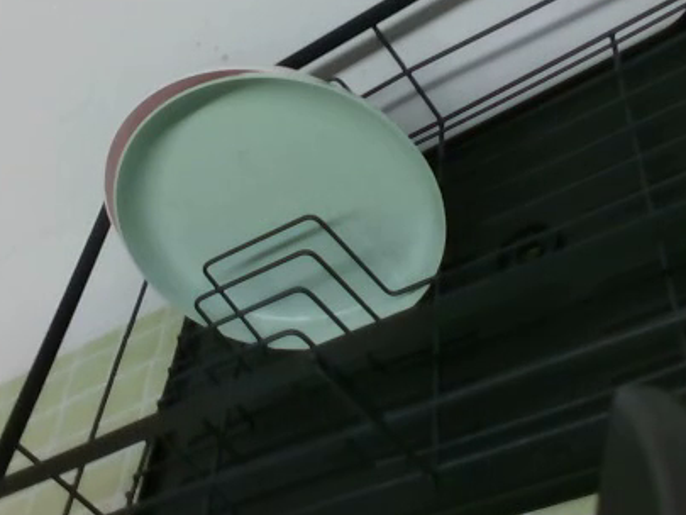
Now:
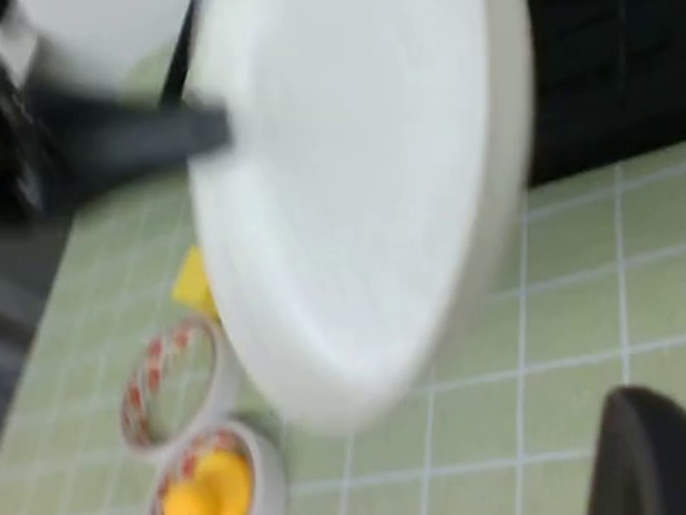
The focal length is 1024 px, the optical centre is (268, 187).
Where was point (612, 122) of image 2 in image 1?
[428, 497]
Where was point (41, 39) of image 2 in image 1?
out of view
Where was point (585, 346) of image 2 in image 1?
out of view
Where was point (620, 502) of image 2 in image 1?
on the gripper
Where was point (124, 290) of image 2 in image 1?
out of view
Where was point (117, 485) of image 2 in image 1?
out of view
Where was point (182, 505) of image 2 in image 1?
out of view
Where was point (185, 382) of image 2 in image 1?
out of view
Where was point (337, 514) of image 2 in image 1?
out of view
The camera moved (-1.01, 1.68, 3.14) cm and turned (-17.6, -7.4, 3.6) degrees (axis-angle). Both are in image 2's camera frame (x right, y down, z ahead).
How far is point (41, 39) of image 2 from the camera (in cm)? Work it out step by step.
Same point in image 1: out of view, so can't triangulate
Depth: about 103.0 cm
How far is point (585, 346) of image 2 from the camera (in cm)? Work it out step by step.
Same point in image 1: out of view, so can't triangulate
Depth: about 43.6 cm
